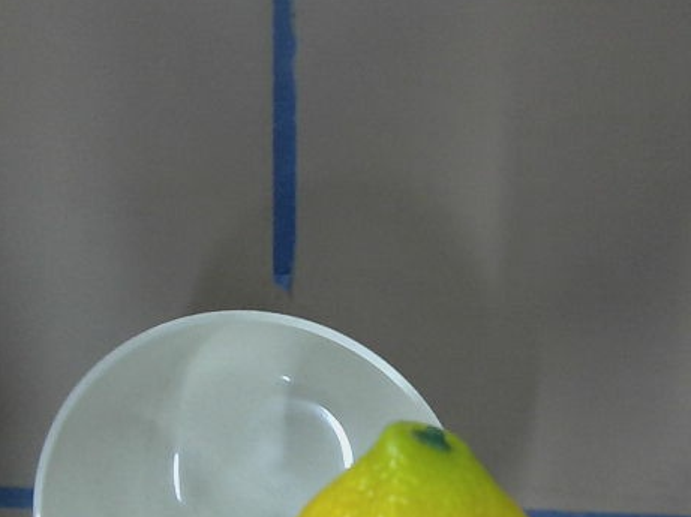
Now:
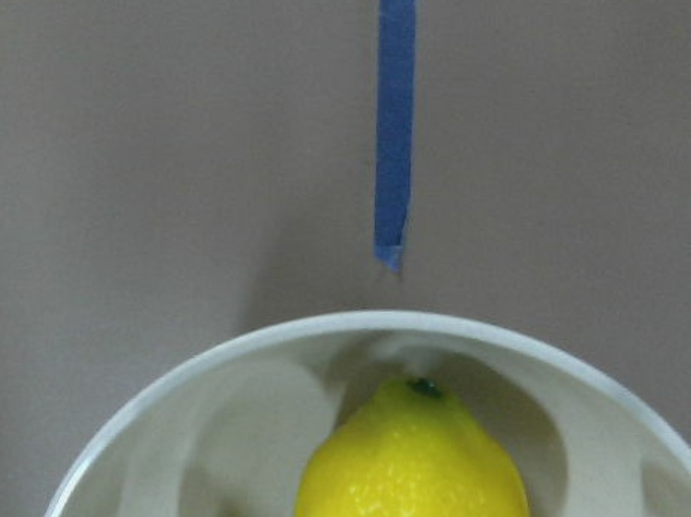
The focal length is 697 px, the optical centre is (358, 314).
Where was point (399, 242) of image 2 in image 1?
[289, 272]
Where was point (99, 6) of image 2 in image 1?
[94, 120]
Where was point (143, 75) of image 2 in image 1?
[121, 164]
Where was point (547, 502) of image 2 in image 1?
hidden
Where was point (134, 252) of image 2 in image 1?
[114, 279]
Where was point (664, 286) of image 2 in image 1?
[465, 303]
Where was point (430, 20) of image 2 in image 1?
[306, 129]
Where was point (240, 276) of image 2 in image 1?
[184, 296]
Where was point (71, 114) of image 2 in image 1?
[74, 188]
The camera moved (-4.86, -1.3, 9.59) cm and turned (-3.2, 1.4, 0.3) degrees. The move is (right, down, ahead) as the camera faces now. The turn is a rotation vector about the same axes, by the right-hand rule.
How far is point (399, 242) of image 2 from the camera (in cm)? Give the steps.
Match in image 1: (289, 272)
Lens distortion: small
Corrected for the turn = (289, 272) rotated by (3.2, -1.4, -0.3) degrees = (271, 233)
Parallax in x = 271 - 399 = -128 px
Pixels from centre = 271 - 358 = -87 px
Depth = (focal length × move right - pixels from centre × move ahead) / parallax = (697 × (-4.86) - (-87) × 9.59) / (-128) = (-3387.42 - (-834.33)) / (-128) = -2553.09 / (-128) = 19.9 cm
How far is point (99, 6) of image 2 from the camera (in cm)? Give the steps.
Match in image 1: (94, 120)
Lens distortion: small
Corrected for the turn = (94, 120) rotated by (3.2, -1.4, -0.3) degrees = (68, 77)
Parallax in y = 77 - 6 = 71 px
Pixels from centre = 77 - 314 = -237 px
Depth = (focal length × move down - pixels from centre × move ahead) / parallax = (697 × (-1.3) - (-237) × 9.59) / 71 = (-906.1 - (-2272.83)) / 71 = 1366.73 / 71 = 19.2 cm
